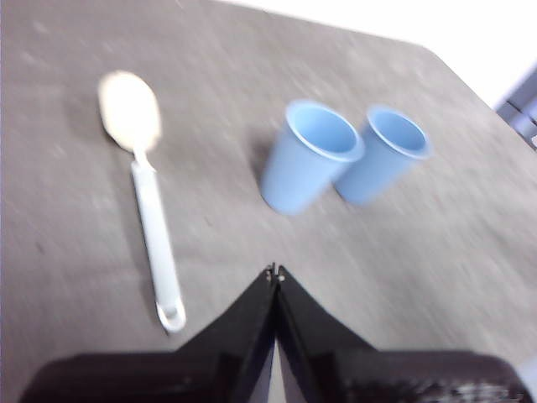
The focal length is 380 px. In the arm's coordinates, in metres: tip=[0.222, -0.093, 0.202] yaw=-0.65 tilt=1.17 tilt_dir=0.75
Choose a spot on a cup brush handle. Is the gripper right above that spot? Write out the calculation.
Cup brush handle: at (170, 308)
Where the gripper would land: below the picture
Gap right in the picture ≈ -0.016 m
Gap up in the picture ≈ 0.081 m
Picture right, in the arm's axes = (cos(yaw), sin(yaw)) = (cos(-0.65), sin(-0.65)) = (0.796, -0.605)
Picture up, in the arm's axes = (-sin(yaw), cos(yaw)) = (0.605, 0.796)
Move = gap right × picture right + gap up × picture up = -0.016 × (0.796, -0.605) + 0.081 × (0.605, 0.796) = (0.036, 0.074) m
Target = tip + move = (0.222, -0.093) + (0.036, 0.074) = (0.258, -0.019) m
Distance to move = √(0.036² + 0.074²) = 0.082 m
Lined up (within 0.02 m)? 0.082 ≥ 0.02, so no
